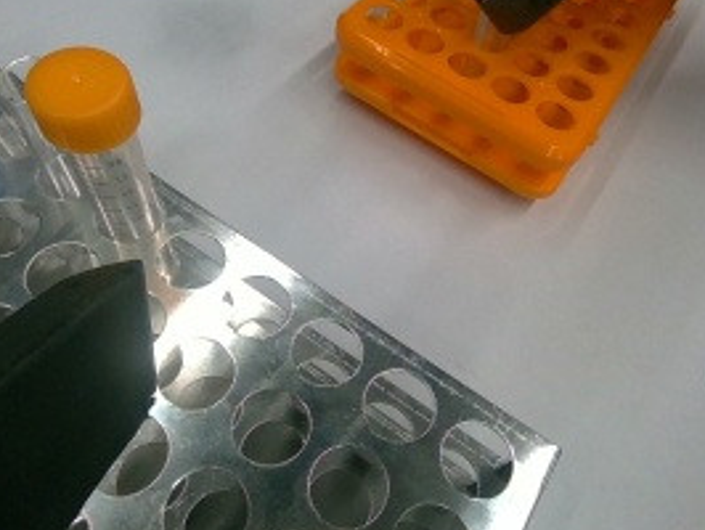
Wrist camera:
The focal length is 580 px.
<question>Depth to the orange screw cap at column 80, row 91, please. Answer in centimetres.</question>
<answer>approximately 12 centimetres</answer>
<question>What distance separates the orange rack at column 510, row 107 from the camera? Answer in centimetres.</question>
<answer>approximately 25 centimetres</answer>
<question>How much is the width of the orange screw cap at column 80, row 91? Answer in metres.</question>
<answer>approximately 0.02 metres</answer>
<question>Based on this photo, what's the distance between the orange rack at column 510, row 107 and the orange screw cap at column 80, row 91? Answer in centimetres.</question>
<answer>approximately 18 centimetres</answer>
